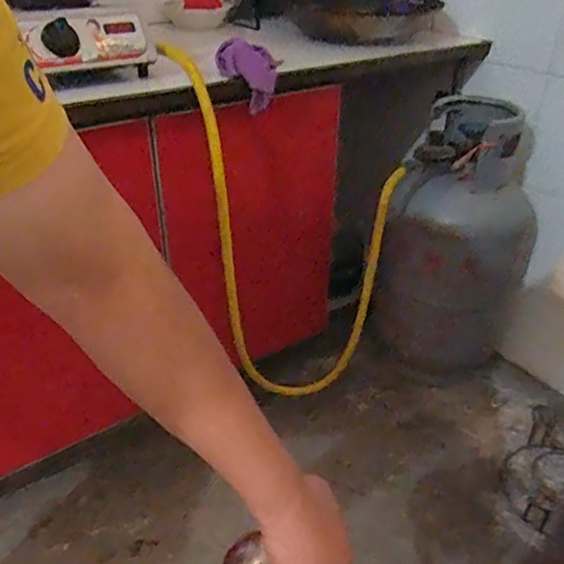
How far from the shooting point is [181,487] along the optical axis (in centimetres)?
116.3

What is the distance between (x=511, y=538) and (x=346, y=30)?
114.1 cm

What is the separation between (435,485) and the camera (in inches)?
47.19

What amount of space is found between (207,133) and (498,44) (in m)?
0.710

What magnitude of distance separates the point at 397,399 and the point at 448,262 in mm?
381

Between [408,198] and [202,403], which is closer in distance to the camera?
[202,403]

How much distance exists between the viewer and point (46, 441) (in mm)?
1113

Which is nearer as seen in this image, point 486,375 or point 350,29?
point 350,29

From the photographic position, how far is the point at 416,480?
120.6cm

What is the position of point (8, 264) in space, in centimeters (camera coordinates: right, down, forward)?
(-17.2, -1.1, 35.5)

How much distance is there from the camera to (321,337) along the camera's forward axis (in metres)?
1.421

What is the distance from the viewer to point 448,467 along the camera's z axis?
4.060 feet

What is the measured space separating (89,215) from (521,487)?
113.5 centimetres

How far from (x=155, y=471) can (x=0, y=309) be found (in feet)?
1.735

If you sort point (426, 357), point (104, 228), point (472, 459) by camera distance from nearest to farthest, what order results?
point (104, 228), point (472, 459), point (426, 357)

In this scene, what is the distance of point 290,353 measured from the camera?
147.3 cm

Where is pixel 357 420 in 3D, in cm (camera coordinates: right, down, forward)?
(17.9, 32.9, 133.2)

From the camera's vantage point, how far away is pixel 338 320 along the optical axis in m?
1.384

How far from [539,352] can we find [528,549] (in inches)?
23.11

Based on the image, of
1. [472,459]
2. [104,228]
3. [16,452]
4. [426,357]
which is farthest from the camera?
[426,357]

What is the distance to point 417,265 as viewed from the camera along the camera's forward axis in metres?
1.323

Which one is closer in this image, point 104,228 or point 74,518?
point 104,228

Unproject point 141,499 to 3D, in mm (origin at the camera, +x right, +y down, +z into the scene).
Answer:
(-285, 441, 1141)
